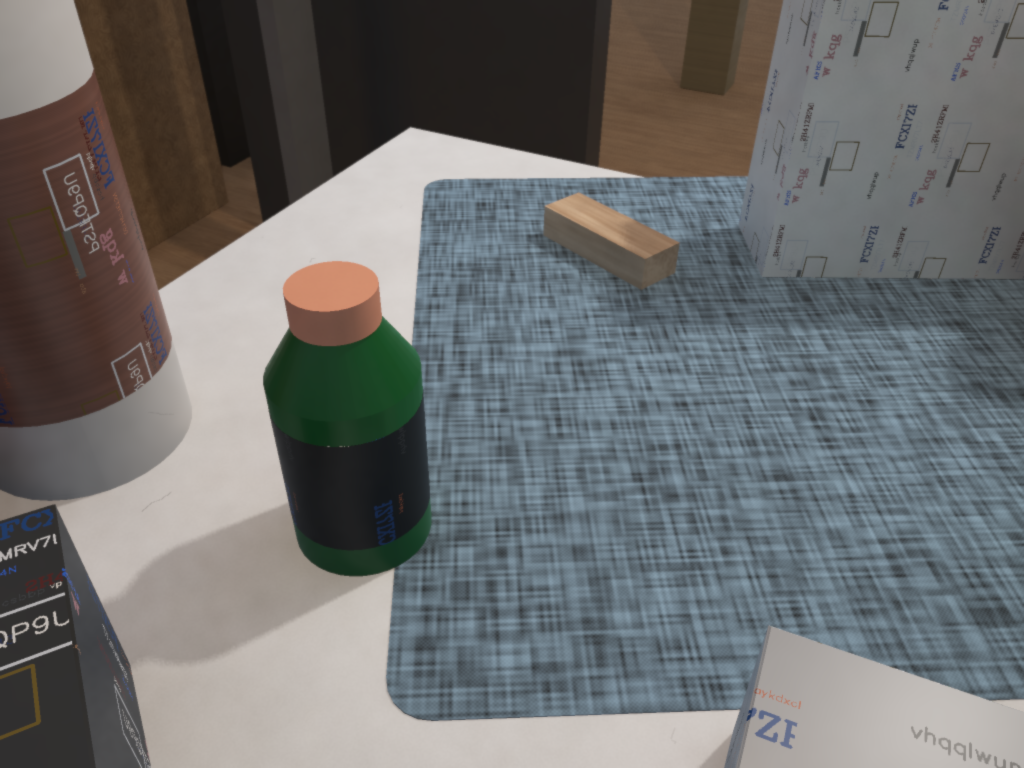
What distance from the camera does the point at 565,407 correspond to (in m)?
0.40

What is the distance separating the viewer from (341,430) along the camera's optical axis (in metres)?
0.27

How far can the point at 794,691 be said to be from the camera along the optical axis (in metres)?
0.22

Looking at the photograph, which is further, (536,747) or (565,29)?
(565,29)

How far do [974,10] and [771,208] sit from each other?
0.13 metres

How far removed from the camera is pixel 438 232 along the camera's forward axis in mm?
525

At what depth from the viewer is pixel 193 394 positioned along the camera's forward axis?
0.40m

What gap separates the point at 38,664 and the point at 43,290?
5.75 inches

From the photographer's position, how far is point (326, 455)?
278mm

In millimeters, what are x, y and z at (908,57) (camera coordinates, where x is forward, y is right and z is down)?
(410, 193, -159)

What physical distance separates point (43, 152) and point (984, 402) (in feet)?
1.33

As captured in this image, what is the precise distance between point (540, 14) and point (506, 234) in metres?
1.04

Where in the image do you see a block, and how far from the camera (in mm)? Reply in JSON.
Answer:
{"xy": [611, 240], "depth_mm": 479}

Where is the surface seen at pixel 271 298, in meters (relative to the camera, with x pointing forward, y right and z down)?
(0.465, -0.132, -0.047)

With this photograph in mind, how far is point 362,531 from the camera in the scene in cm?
30.1

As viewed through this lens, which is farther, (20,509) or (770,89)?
(770,89)

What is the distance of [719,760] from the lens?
0.864 feet

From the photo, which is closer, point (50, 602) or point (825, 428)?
point (50, 602)
